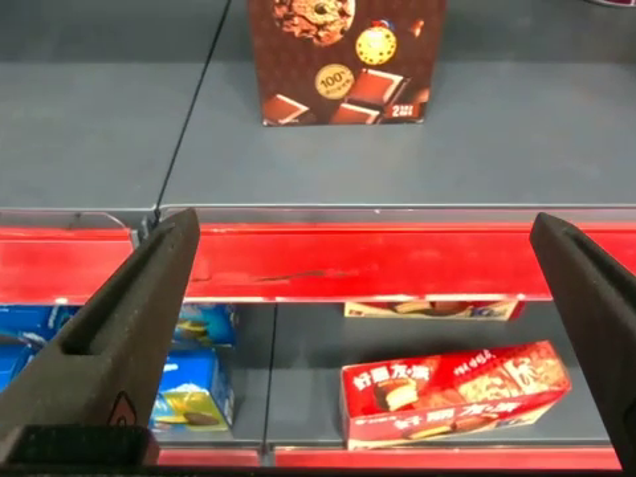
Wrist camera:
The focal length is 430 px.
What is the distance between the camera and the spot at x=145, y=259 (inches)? Roughly 3.9 in from the viewpoint.
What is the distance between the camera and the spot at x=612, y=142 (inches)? Roughly 9.2 in from the viewpoint.
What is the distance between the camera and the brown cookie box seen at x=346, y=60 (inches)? Roughly 8.6 in from the viewpoint.
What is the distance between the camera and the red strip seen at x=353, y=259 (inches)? Roughly 8.4 in from the viewpoint.
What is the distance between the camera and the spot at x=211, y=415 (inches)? Roughly 20.1 in from the viewpoint.
